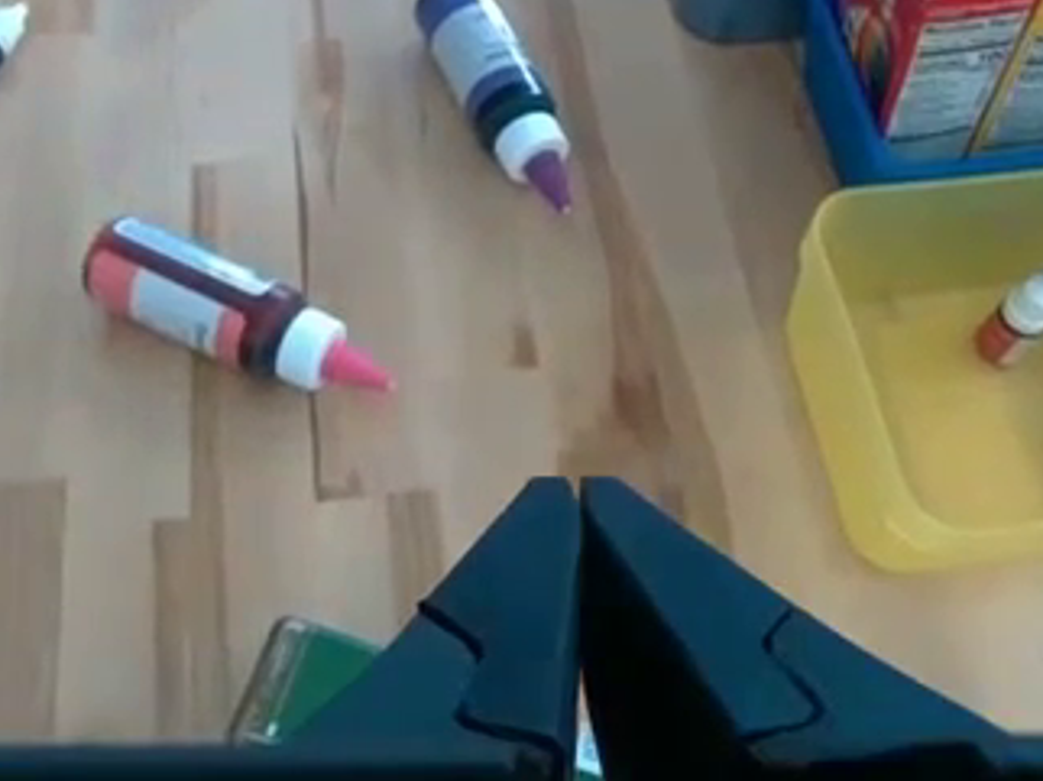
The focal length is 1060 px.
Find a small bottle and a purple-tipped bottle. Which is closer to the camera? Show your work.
Small bottle: at (166, 283), depth ≈ 37.3 cm
Purple-tipped bottle: at (477, 50), depth ≈ 43.1 cm
Compare the depths: 37.3 < 43.1
Answer: small bottle
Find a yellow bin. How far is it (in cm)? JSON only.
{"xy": [979, 468], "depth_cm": 38.7}
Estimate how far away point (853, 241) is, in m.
0.38
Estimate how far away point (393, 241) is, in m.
0.42
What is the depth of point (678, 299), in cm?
41.6
